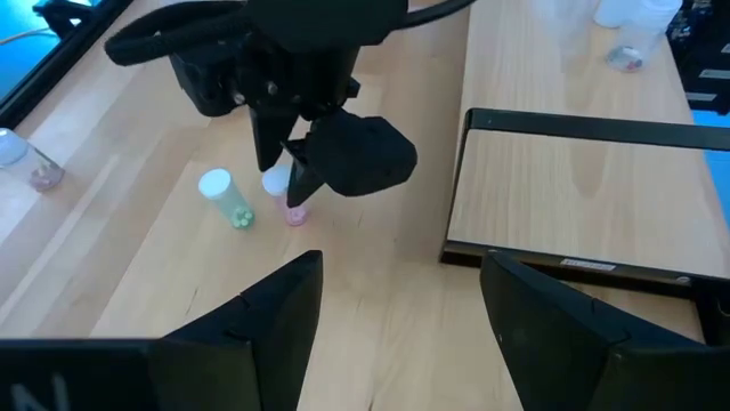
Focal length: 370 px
The side offset from the fingertips to the pinkish bottle at (275, 180) works out to 9 centimeters to the left.
The along-axis distance from the fingertips to the pinkish bottle at (275, 180) works out to 19 centimeters.
